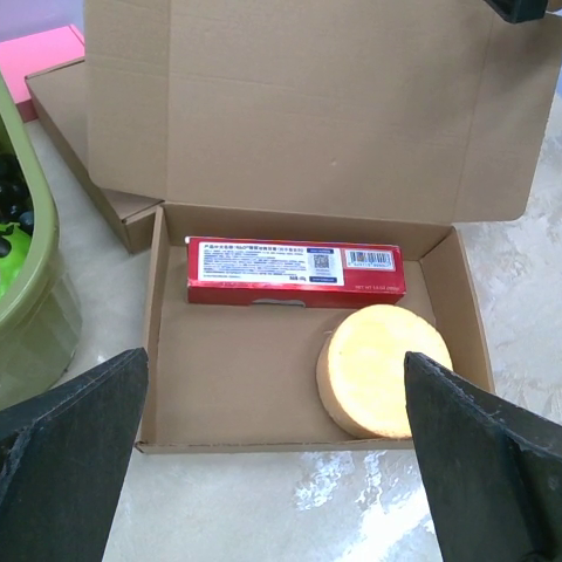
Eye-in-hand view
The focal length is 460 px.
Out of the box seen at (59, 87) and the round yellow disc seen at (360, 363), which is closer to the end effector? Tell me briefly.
The round yellow disc is the nearer one.
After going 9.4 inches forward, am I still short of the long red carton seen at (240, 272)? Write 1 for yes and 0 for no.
0
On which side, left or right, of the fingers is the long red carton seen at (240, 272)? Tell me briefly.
Left!
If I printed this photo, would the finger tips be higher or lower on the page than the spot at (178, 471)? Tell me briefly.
In the photo, the finger tips appear higher than the spot at (178, 471).
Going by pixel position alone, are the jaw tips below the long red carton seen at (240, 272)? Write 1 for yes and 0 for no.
1.
